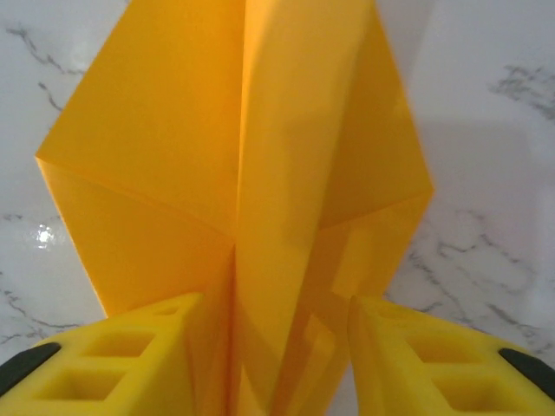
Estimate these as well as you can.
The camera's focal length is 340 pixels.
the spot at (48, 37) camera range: 10 cm
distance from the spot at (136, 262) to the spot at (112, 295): 1 cm
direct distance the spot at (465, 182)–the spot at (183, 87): 10 cm
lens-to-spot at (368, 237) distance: 10 cm
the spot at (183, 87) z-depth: 10 cm
